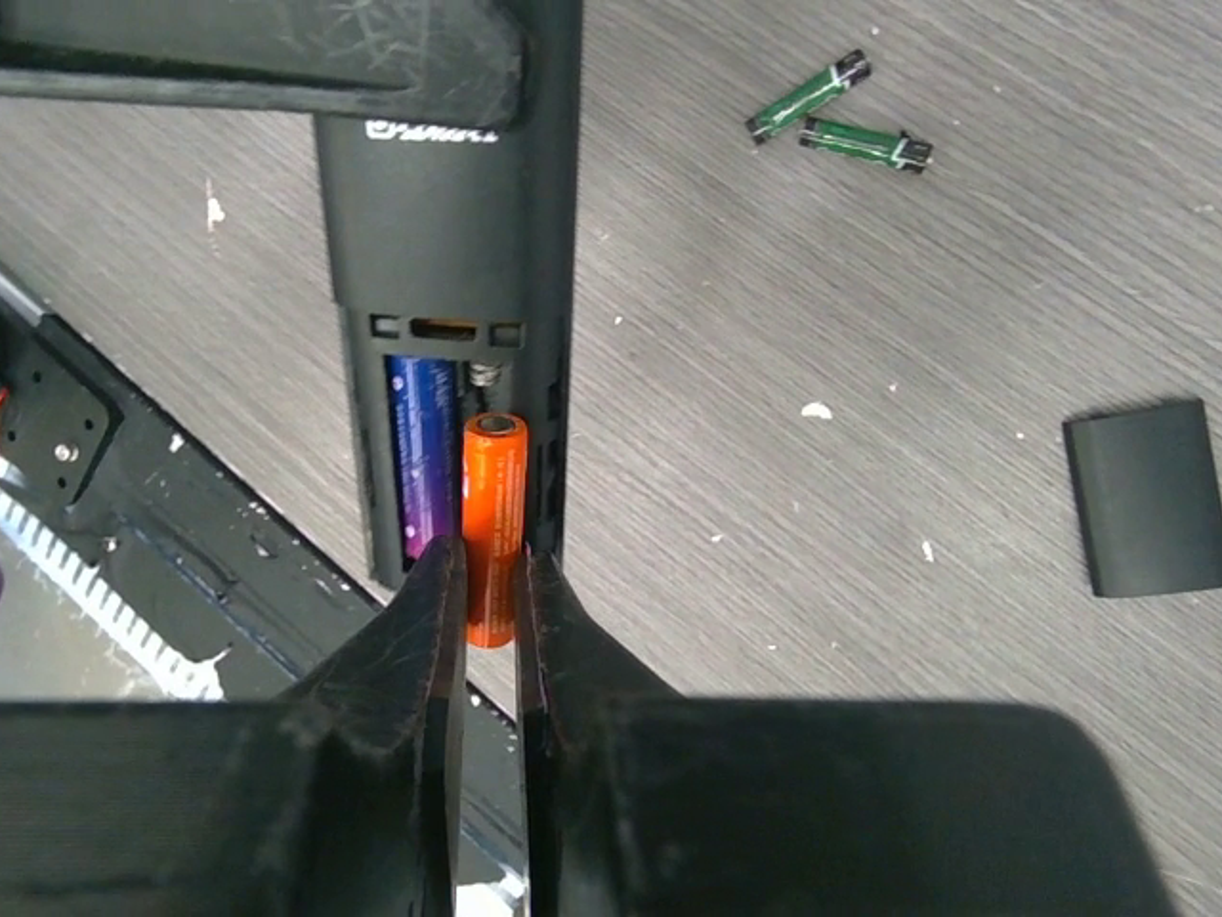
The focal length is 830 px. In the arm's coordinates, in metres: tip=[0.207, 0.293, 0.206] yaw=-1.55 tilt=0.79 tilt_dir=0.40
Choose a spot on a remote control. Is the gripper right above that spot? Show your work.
Remote control: at (442, 211)
Where the gripper would land: (673, 429)
Offset right in the image ≈ 0.000 m
Offset up in the image ≈ 0.057 m
Image right, in the arm's axes = (cos(yaw), sin(yaw)) = (cos(-1.55), sin(-1.55)) = (0.021, -1.000)
Image up, in the arm's axes = (-sin(yaw), cos(yaw)) = (1.000, 0.021)
Move = offset right * image right + offset up * image up = 0.000 * (0.021, -1.000) + 0.057 * (1.000, 0.021) = (0.057, 0.001) m
New position = tip + move = (0.207, 0.293) + (0.057, 0.001) = (0.264, 0.294) m
Distance to move = sqrt(0.057^2 + 0.001^2) = 0.057 m
Lined up (within 0.02 m)? 0.057 >= 0.02, so no
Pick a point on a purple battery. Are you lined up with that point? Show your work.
Purple battery: at (419, 459)
Where the gripper would land: (673, 429)
Offset right in the image ≈ -0.012 m
Offset up in the image ≈ 0.017 m, after correcting for the viewing angle (in raw pixels, the point is below the landing spot)
Image right, in the arm's axes = (cos(yaw), sin(yaw)) = (cos(-1.55), sin(-1.55)) = (0.021, -1.000)
Image up, in the arm's axes = (-sin(yaw), cos(yaw)) = (1.000, 0.021)
Move = offset right * image right + offset up * image up = -0.012 * (0.021, -1.000) + 0.017 * (1.000, 0.021) = (0.017, 0.012) m
New position = tip + move = (0.207, 0.293) + (0.017, 0.012) = (0.224, 0.305) m
Distance to move = sqrt(0.017^2 + 0.012^2) = 0.021 m
Lined up (within 0.02 m)? 0.021 >= 0.02, so no
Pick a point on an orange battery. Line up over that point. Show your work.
Orange battery: at (493, 501)
Where the gripper would land: (673, 429)
Offset right in the image ≈ 0.005 m, after correcting for the viewing angle (in raw pixels, the point is left of the landing spot)
Offset up in the image ≈ 0.013 m, after correcting for the viewing angle (in raw pixels, the point is below the landing spot)
Image right, in the arm's axes = (cos(yaw), sin(yaw)) = (cos(-1.55), sin(-1.55)) = (0.021, -1.000)
Image up, in the arm's axes = (-sin(yaw), cos(yaw)) = (1.000, 0.021)
Move = offset right * image right + offset up * image up = 0.005 * (0.021, -1.000) + 0.013 * (1.000, 0.021) = (0.013, -0.005) m
New position = tip + move = (0.207, 0.293) + (0.013, -0.005) = (0.220, 0.288) m
Distance to move = sqrt(0.013^2 + (-0.005)^2) = 0.014 m
Already lined up (within 0.02 m)? 0.014 < 0.02, so yes
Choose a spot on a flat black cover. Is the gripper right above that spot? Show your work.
Flat black cover: at (1148, 497)
Where the gripper would land: (673, 429)
Offset right in the image ≈ 0.160 m
Offset up in the image ≈ -0.015 m
Image right, in the arm's axes = (cos(yaw), sin(yaw)) = (cos(-1.55), sin(-1.55)) = (0.021, -1.000)
Image up, in the arm's axes = (-sin(yaw), cos(yaw)) = (1.000, 0.021)
Move = offset right * image right + offset up * image up = 0.160 * (0.021, -1.000) + (-0.015) * (1.000, 0.021) = (-0.012, -0.160) m
New position = tip + move = (0.207, 0.293) + (-0.012, -0.160) = (0.195, 0.133) m
Distance to move = sqrt((-0.012)^2 + (-0.160)^2) = 0.160 m
Lined up (within 0.02 m)? 0.160 >= 0.02, so no
